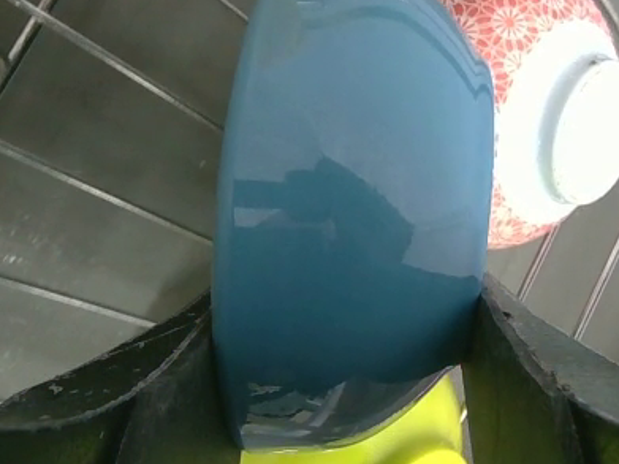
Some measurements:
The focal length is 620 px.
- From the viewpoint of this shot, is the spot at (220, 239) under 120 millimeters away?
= yep
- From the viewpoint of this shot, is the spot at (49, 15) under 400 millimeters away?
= yep
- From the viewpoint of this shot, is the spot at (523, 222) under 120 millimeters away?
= nope
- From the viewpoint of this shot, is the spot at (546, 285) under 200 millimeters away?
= nope
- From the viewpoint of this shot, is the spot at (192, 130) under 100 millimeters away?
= nope
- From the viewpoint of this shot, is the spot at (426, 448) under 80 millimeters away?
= nope
